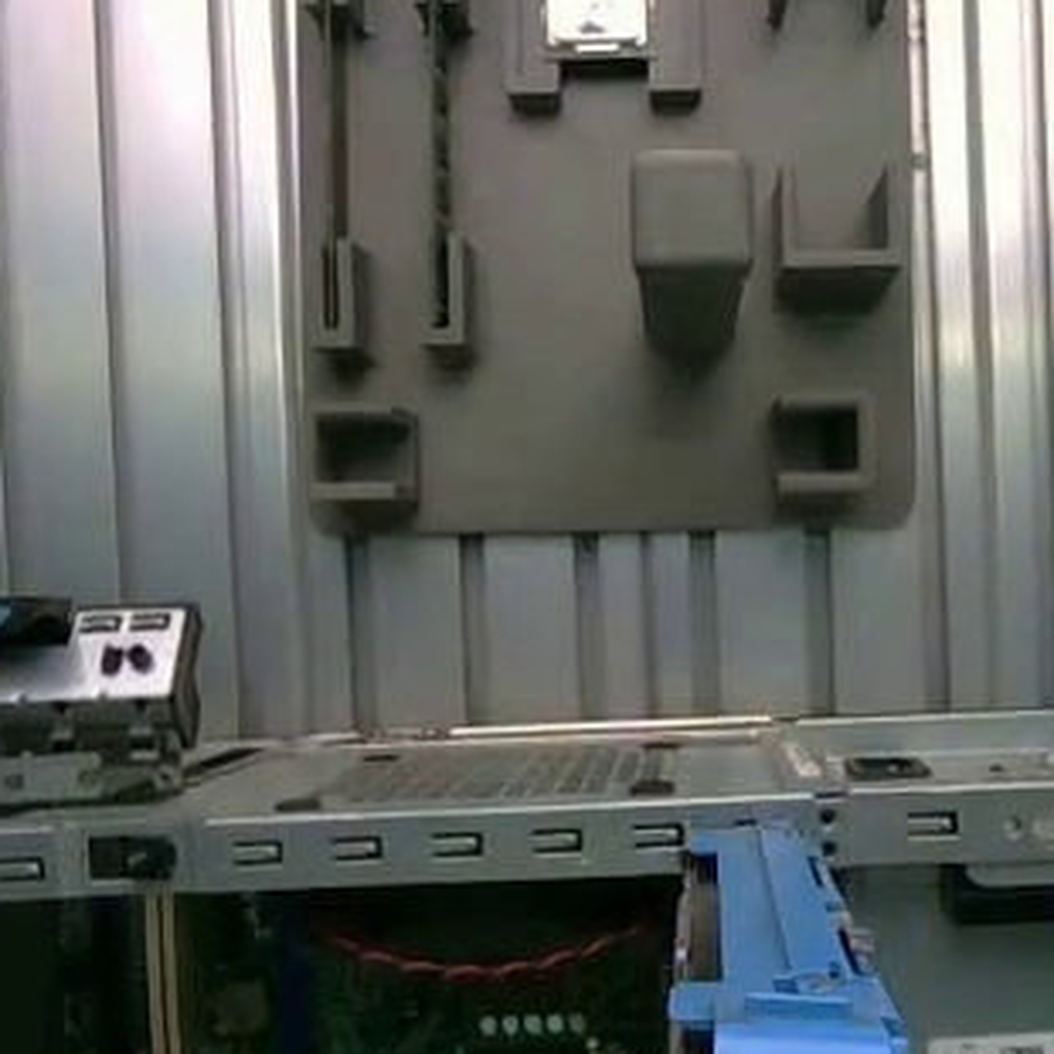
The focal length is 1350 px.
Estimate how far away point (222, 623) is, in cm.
46.8
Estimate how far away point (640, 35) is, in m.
0.442
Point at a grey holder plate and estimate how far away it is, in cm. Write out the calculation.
Pixel: (603, 117)
Edges: (299, 204), (908, 195)
Size in the image = sqrt((908 - 299)**2 + (204 - 195)**2) = 609 px
Physical size ~ 20.1 cm
Depth = focal length * physical size / size in the image = 1350 * 20.1 / 609 = 44.6 cm
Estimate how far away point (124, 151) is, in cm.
46.4
